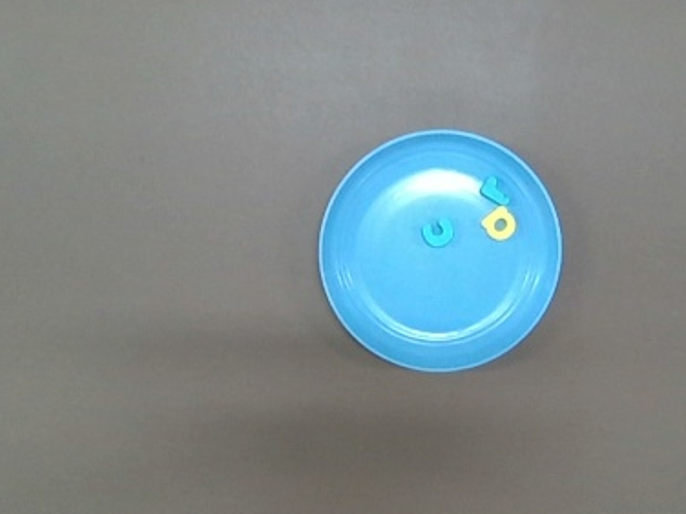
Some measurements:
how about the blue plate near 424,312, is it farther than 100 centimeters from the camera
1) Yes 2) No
2

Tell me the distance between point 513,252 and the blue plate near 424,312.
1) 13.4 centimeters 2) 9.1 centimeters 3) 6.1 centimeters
2

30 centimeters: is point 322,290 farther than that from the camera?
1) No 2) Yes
2

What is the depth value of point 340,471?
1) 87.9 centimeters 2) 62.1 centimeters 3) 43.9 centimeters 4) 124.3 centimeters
2

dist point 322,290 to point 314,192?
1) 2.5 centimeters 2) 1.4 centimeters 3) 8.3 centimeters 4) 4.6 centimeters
3

